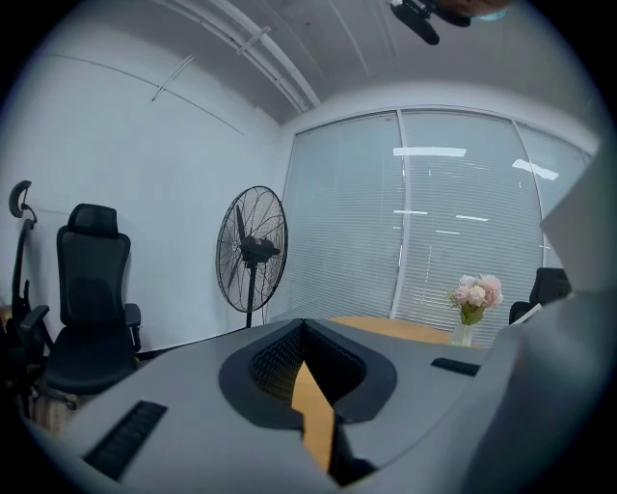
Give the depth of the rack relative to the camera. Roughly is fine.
not in this picture
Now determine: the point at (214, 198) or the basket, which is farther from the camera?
no basket visible
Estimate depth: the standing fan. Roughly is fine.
849 mm
